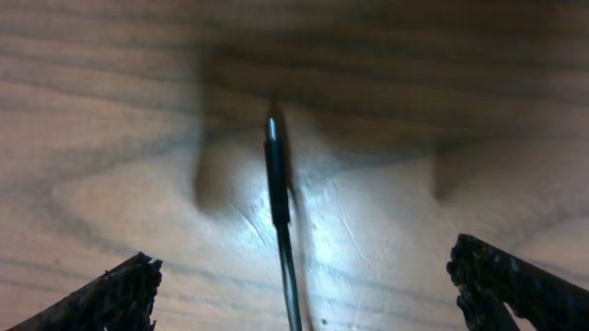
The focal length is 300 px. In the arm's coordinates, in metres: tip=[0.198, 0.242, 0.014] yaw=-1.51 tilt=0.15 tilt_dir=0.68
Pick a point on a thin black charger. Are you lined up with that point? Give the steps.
Thin black charger: at (279, 202)
Spot straight below the gripper: (297, 231)
Offset right in the picture ≈ -0.007 m
Offset up in the picture ≈ 0.014 m
Picture right, in the arm's axes = (cos(yaw), sin(yaw)) = (cos(-1.51), sin(-1.51)) = (0.061, -0.998)
Picture up, in the arm's axes = (-sin(yaw), cos(yaw)) = (0.998, 0.061)
Move = offset right × picture right + offset up × picture up = -0.007 × (0.061, -0.998) + 0.014 × (0.998, 0.061) = (0.014, 0.008) m
Goal = tip + move = (0.198, 0.242) + (0.014, 0.008) = (0.212, 0.250) m
Length of the move = √(0.014² + 0.008²) = 0.016 m
Lined up (within 0.02 m)? 0.016 < 0.02, so yes
